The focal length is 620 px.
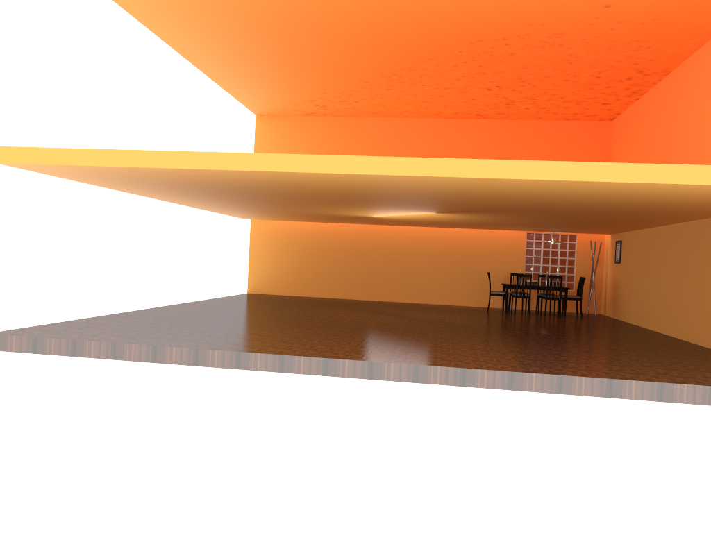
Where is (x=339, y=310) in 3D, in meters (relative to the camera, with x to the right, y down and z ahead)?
(-0.29, 0.79, 10.99)

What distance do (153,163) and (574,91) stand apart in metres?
8.26

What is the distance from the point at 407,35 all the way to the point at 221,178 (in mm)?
4013

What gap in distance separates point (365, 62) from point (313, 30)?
1.55m

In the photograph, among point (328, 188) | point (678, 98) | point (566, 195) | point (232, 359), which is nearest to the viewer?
point (232, 359)

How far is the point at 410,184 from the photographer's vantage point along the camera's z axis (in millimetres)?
6209

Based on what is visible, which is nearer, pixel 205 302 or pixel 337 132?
pixel 205 302

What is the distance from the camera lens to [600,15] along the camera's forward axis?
309 inches

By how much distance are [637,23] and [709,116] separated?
164 centimetres

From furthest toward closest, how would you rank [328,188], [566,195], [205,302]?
[205,302], [328,188], [566,195]

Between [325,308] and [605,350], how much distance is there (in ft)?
17.4

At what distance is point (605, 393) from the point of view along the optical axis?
537 centimetres

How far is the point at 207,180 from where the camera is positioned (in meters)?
6.73

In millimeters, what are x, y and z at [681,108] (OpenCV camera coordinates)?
(4977, -2411, 9400)

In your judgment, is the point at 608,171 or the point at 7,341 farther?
the point at 7,341

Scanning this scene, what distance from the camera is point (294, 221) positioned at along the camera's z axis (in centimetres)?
1434

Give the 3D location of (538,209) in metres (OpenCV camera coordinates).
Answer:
(2.43, -0.76, 8.17)

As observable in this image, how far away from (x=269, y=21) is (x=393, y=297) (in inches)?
280

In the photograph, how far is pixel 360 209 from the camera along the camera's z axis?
32.0ft

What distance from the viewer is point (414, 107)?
1298cm

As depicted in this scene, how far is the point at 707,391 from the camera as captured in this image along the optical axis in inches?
207

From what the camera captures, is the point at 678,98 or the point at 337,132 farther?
the point at 337,132

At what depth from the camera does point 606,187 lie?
5.70m
